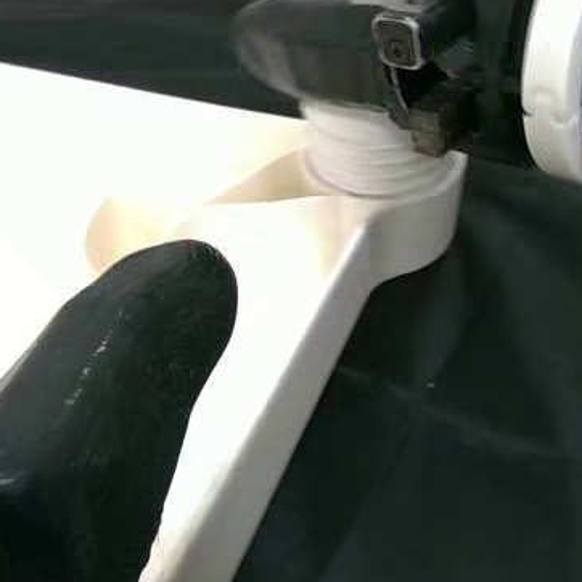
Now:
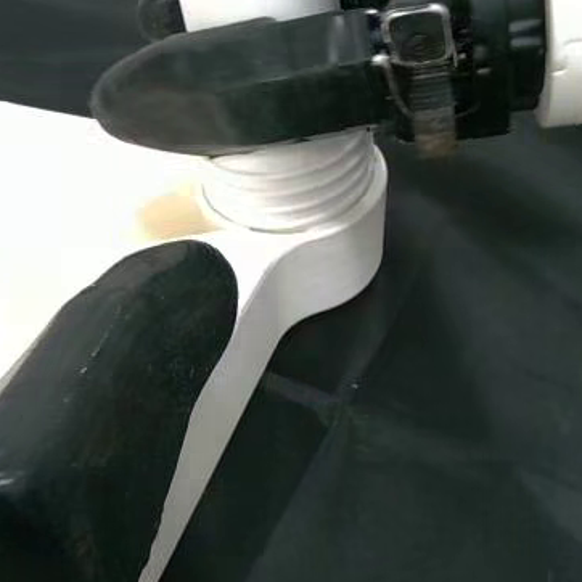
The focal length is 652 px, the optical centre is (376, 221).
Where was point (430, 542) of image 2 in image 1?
[503, 527]
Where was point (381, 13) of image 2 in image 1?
moved
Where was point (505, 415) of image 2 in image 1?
[572, 417]
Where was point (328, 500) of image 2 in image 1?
[408, 484]
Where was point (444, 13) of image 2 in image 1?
moved
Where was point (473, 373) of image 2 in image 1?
[541, 377]
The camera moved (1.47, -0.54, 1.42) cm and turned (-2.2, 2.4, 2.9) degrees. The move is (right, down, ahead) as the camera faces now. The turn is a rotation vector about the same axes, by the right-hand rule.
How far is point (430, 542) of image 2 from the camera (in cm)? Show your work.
Match in image 1: (503, 527)
Lens distortion: small
With the camera's turn undone = (503, 527) rotated by (2.2, -2.4, -2.9) degrees = (487, 489)
Disparity in x = 487 - 430 = 57 px
Pixels from centre = 487 - 376 = 111 px
Depth = (focal length × move right - pixels from centre × move ahead) / disparity = (652 × 1.47 - 111 × 1.42) / 57 = (958.44 - 157.62) / 57 = 800.82 / 57 = 14.0 cm
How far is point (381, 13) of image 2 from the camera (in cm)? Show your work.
Match in image 1: it moved, so can't triangulate
Depth ≈ 11.6 cm
